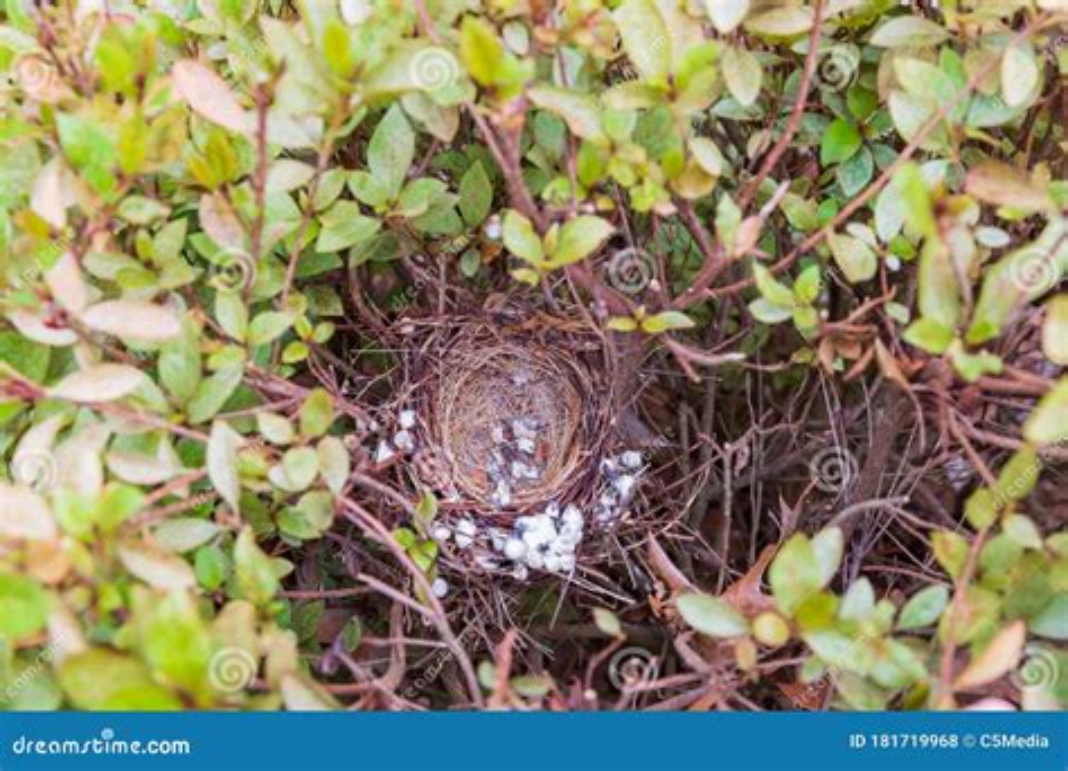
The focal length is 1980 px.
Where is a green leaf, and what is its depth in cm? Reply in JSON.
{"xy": [111, 684], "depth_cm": 60.4}
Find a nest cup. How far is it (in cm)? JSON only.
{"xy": [510, 409], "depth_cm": 84.4}
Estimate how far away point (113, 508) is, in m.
0.628
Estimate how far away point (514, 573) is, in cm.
76.1
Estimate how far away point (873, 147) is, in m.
0.754
